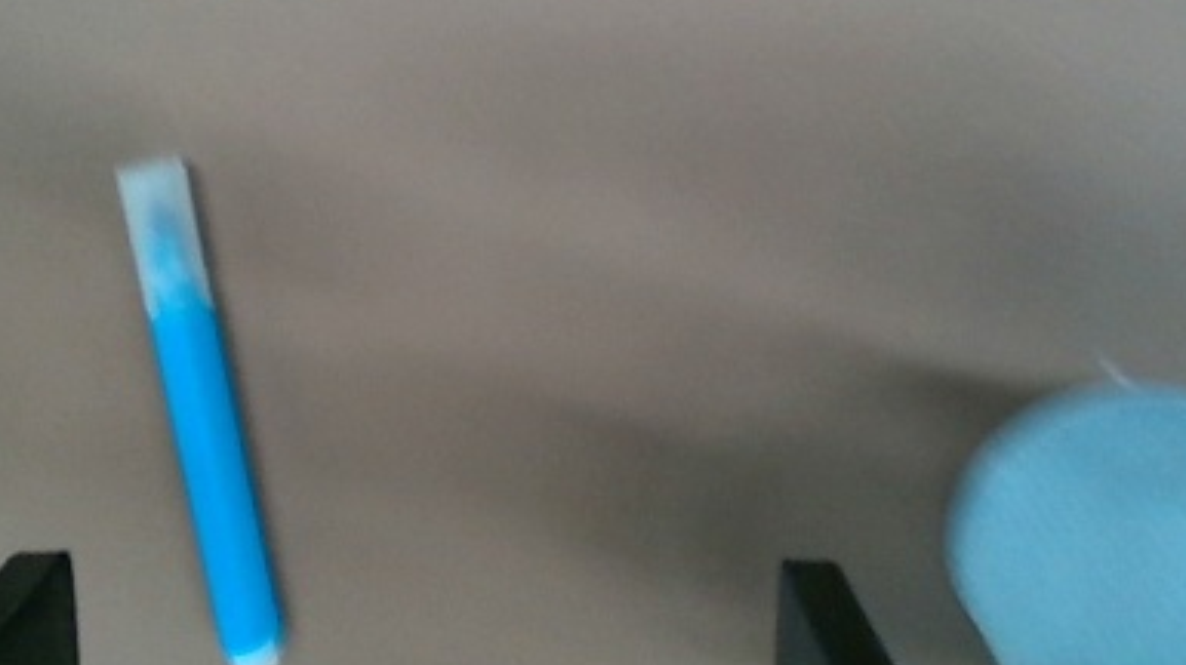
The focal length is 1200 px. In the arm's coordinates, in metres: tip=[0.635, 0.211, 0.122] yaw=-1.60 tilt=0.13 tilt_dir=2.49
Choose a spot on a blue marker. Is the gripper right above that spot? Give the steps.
Blue marker: at (158, 204)
Going straight down, the gripper lands at: (507, 295)
Gap right in the picture ~ -0.081 m
Gap up in the picture ~ 0.023 m
Picture right, in the arm's axes = (cos(yaw), sin(yaw)) = (cos(-1.60), sin(-1.60)) = (-0.029, -1.000)
Picture up, in the arm's axes = (-sin(yaw), cos(yaw)) = (1.000, -0.029)
Move = gap right * picture right + gap up * picture up = -0.081 * (-0.029, -1.000) + 0.023 * (1.000, -0.029) = (0.025, 0.080) m
Goal = tip + move = (0.635, 0.211) + (0.025, 0.080) = (0.660, 0.291) m
Length of the move = sqrt(0.025**2 + 0.080**2) = 0.084 m
Lined up (within 0.02 m)? 0.084 >= 0.02, so no
